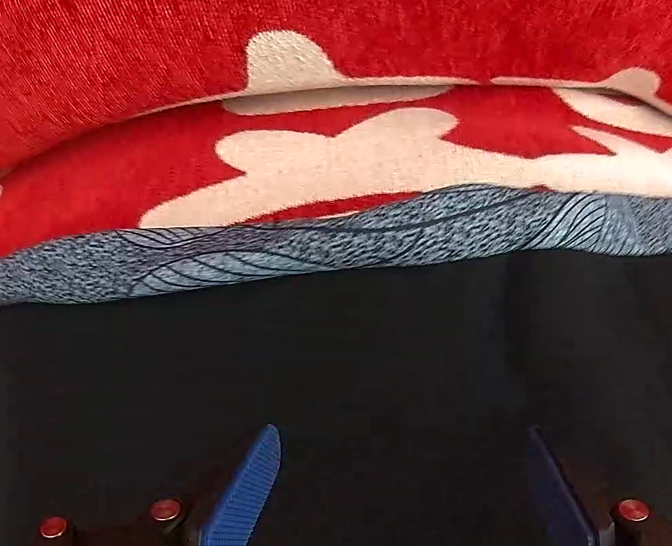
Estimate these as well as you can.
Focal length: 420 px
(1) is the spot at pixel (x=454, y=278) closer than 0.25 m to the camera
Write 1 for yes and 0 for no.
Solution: 1
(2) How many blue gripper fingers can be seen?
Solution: There are two blue gripper fingers.
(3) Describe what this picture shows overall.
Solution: A red textured fabric with cream shapes on it lies folded across the top of the view. Below it is a strip of grey-blue fabric with dark wavy lines, and then a large plain black area. Two blue gripper fingers with red round parts near them reach in from the bottom edge.
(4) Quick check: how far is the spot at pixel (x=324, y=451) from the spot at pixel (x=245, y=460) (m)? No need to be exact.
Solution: 0.04
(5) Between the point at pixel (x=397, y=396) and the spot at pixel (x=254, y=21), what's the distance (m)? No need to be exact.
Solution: 0.14
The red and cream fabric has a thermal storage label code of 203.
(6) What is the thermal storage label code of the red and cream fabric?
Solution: Its thermal storage label code is 203.
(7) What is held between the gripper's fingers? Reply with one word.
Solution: Nothing
